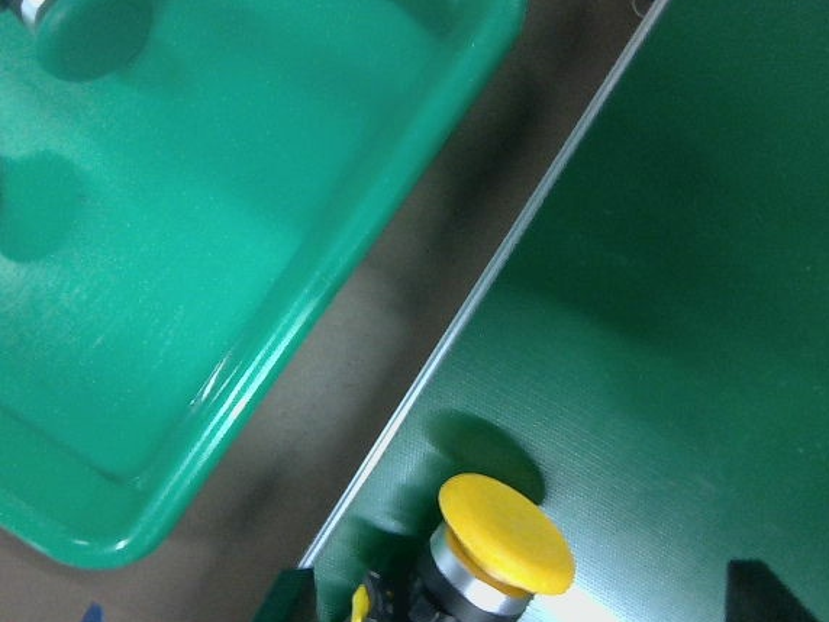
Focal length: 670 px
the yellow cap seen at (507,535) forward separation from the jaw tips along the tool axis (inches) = 0.4
